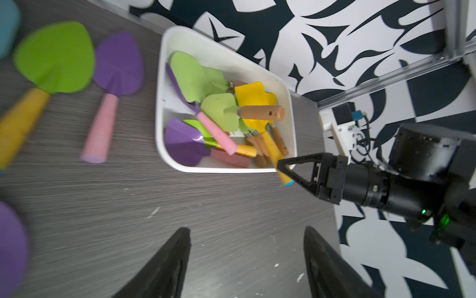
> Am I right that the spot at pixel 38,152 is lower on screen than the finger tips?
No.
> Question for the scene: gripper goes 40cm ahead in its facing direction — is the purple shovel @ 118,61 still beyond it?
No.
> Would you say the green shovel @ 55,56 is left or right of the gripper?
Pretty sure it's left.
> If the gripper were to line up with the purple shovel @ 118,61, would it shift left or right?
That's left.
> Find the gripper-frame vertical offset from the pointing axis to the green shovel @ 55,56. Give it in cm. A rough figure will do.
It's 8cm up.
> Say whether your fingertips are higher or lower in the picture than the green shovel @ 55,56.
In the picture, the fingertips appear lower than the green shovel @ 55,56.
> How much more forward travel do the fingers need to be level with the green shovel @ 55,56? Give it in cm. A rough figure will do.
Close to 20cm.
